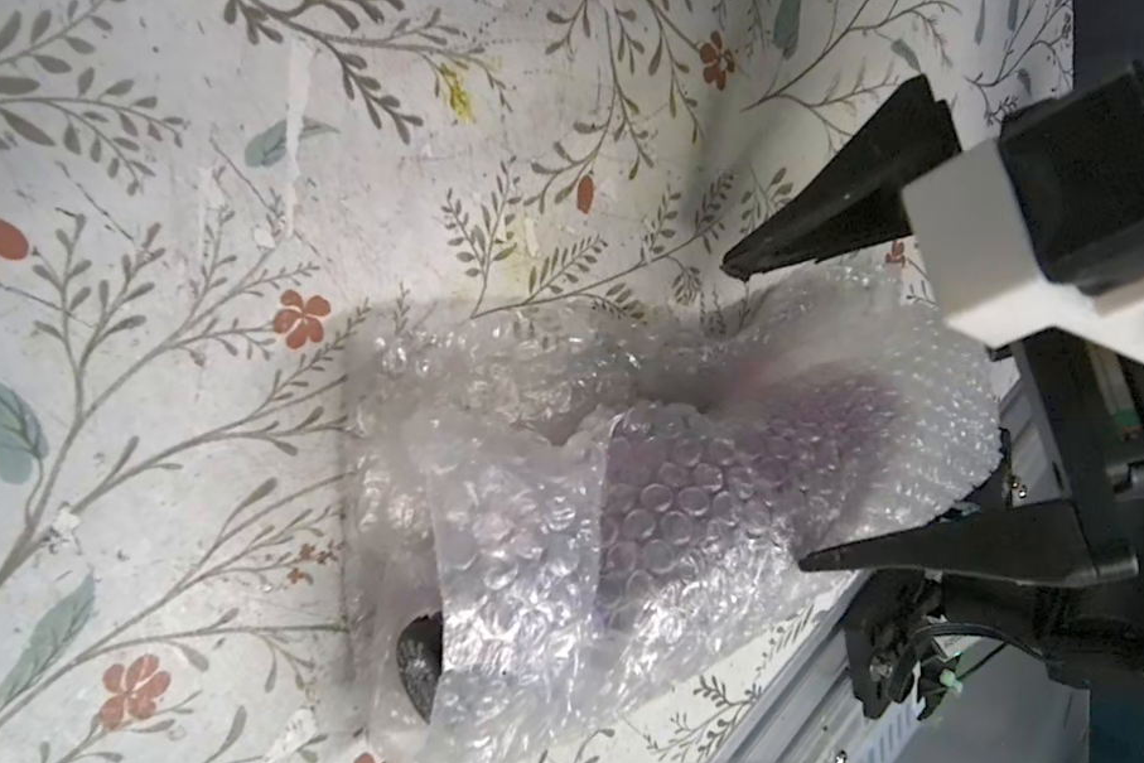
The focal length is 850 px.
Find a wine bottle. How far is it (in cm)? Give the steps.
Location: (411, 653)
Edges: (418, 618), (418, 716)
Span in pixels = 716 - 618 = 98 px
Actual span: about 2.3 cm
Depth = focal length * actual span / span in pixels = 850 * 2.3 / 98 = 19.9 cm
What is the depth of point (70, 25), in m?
0.16
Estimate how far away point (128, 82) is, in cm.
17.2
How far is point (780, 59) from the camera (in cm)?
32.6
